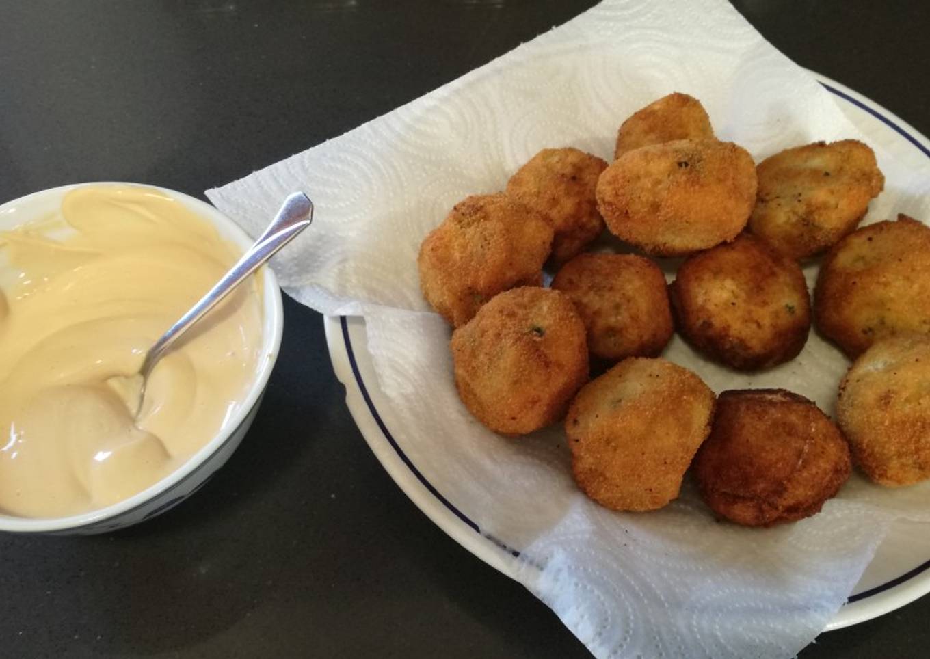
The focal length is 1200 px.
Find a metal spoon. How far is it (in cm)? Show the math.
Pixel: (235, 276)
Edges: (135, 415), (308, 198)
Size in pixels = √((308 - 135)² + (415 - 198)²) = 278 px
Physical size ≈ 9.4 cm
Distance from the camera = focal length · physical size / size in pixels = 1200 · 9.4 / 278 = 40.6 cm
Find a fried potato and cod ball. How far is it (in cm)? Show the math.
Pixel: (770, 458)
Edges: (694, 465), (848, 449)
Size in pixels = √((848 - 694)² + (465 - 449)²) = 155 px
Physical size ≈ 5.1 cm
Distance from the camera = focal length · physical size / size in pixels = 1200 · 5.1 / 155 = 39.5 cm
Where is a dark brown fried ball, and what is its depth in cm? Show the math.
Pixel: (679, 195)
Edges: (599, 206), (755, 184)
Size in pixels = √((755 - 599)² + (206 - 184)²) = 158 px
Physical size ≈ 5.8 cm
Distance from the camera = focal length · physical size / size in pixels = 1200 · 5.8 / 158 = 44.1 cm
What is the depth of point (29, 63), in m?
0.580
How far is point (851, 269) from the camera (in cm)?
44.8
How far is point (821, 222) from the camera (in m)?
0.457
